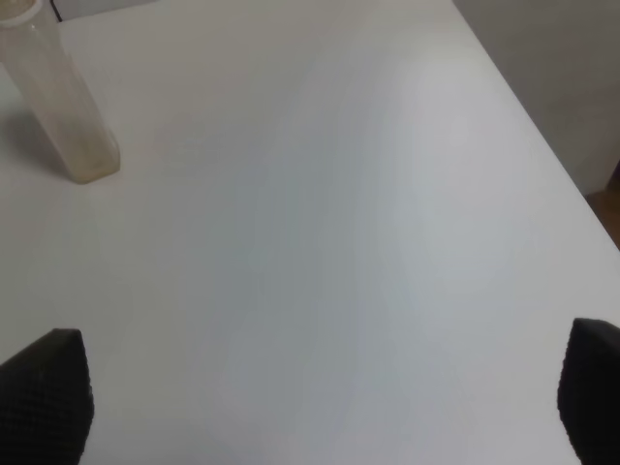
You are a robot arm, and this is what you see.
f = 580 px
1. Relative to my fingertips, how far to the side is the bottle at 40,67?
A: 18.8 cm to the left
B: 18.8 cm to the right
A
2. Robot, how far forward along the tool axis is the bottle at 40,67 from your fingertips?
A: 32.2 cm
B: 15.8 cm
A
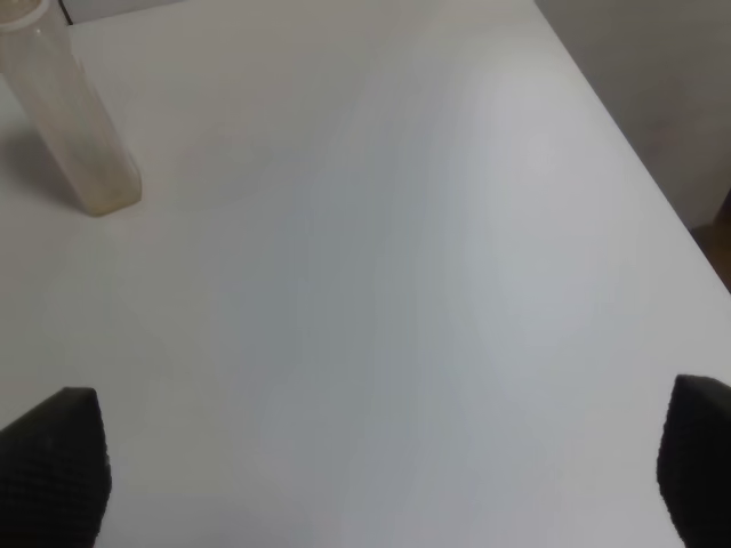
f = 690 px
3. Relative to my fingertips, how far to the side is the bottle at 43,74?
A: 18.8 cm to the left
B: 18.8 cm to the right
A
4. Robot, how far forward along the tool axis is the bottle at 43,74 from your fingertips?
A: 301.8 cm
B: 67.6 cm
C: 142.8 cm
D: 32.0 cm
D
